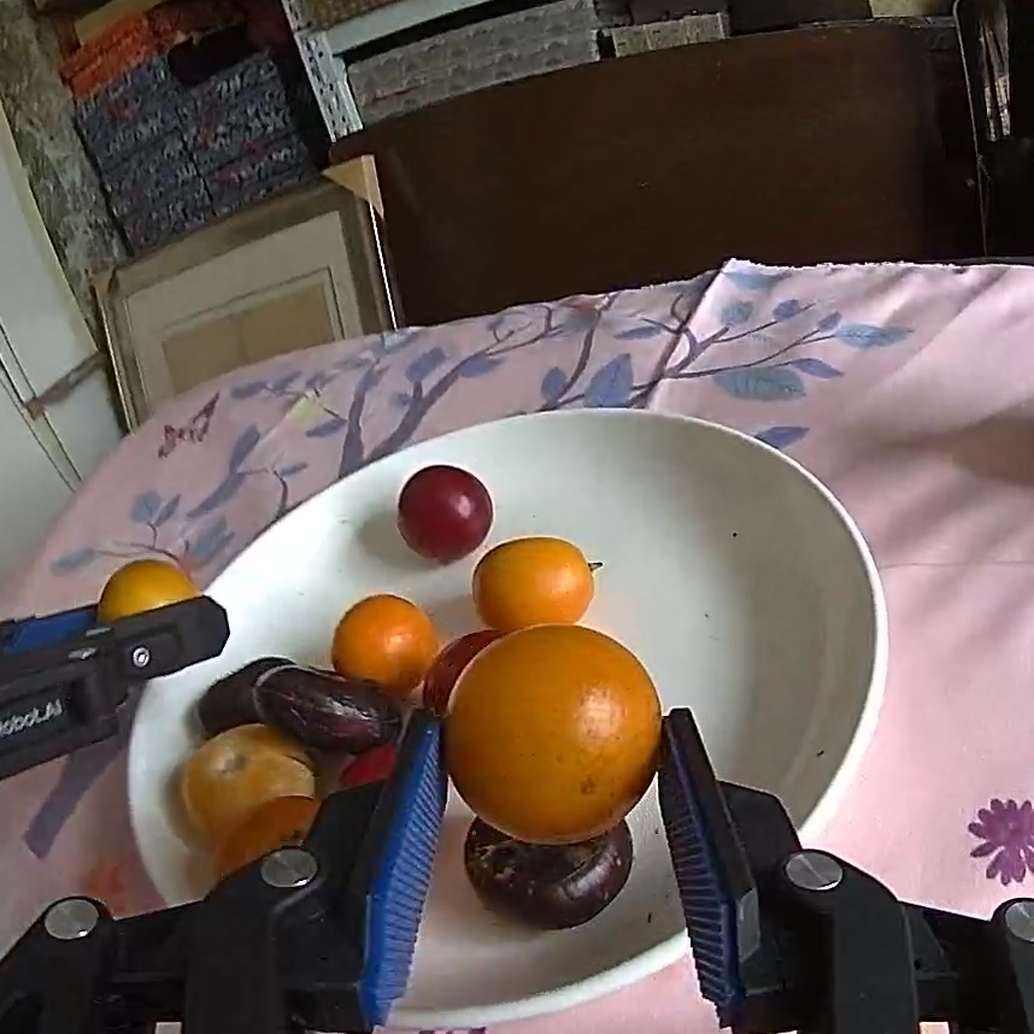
**Suppose the lens is sharp at the distance of the orange at (x=552, y=724). Is the dark fruit at (x=445, y=512) blurry from being behind the focus or in front of the focus?**
behind the focus

**If a point cloud filter discards everything nearer than a cutoff distance, which of the dark fruit at (x=445, y=512) or the orange at (x=552, y=724) could survive while the other is cut?**
the dark fruit

